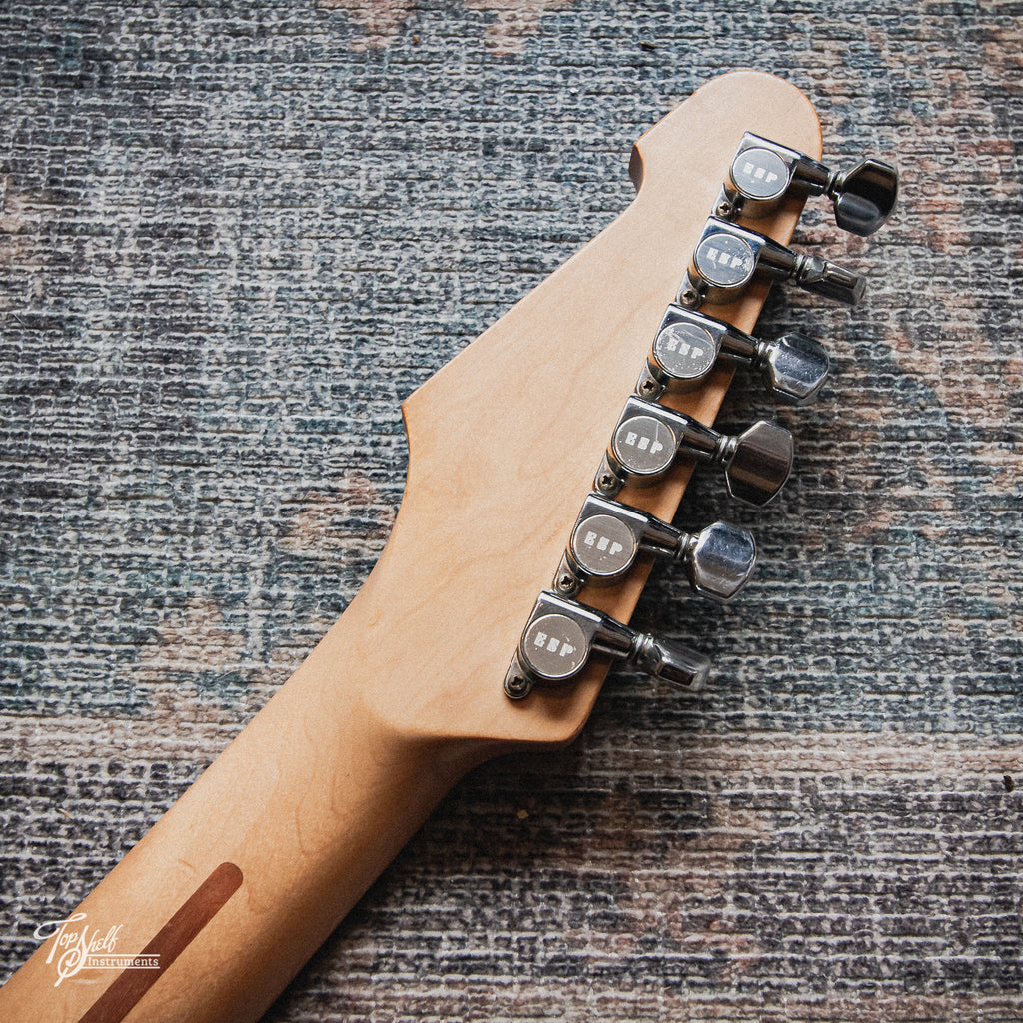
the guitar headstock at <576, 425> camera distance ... 36.3 centimetres
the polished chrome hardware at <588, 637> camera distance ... 34.6 centimetres
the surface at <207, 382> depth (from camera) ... 41.5 centimetres
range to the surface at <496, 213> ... 42.7 centimetres
